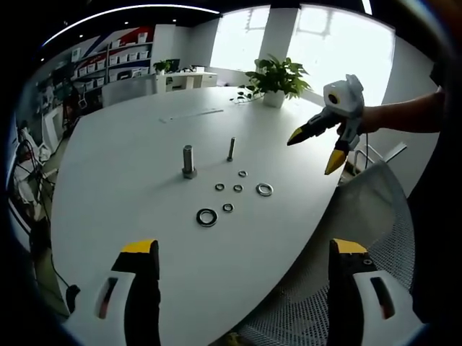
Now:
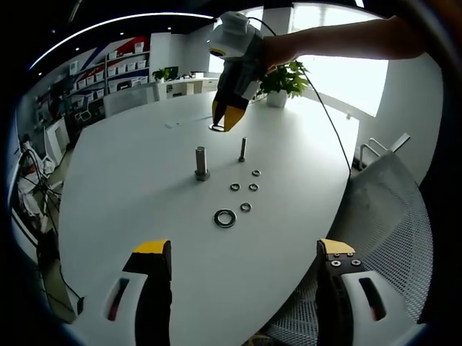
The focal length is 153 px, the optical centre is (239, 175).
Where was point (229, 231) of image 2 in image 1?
[211, 230]
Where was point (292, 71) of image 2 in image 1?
[292, 72]
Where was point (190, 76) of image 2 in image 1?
[191, 69]
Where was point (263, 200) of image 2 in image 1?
[247, 201]
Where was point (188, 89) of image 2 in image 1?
[188, 83]
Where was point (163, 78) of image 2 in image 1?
[163, 71]
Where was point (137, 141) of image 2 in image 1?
[131, 135]
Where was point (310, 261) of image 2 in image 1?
[287, 266]
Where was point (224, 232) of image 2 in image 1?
[205, 231]
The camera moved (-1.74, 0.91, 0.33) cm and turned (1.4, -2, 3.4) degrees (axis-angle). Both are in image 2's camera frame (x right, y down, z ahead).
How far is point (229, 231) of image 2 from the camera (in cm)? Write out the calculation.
Match in image 1: (211, 230)
Lens distortion: small
With the camera's turn undone = (211, 230) rotated by (-1.4, 2, -3.4) degrees = (220, 235)
Disparity in x = 220 - 229 = -9 px, too small to triangulate
Depth ≈ 21.9 cm
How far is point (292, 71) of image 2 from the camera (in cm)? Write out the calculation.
Match in image 1: (292, 72)
Lens distortion: too large to triangulate
Depth ≈ 75.6 cm
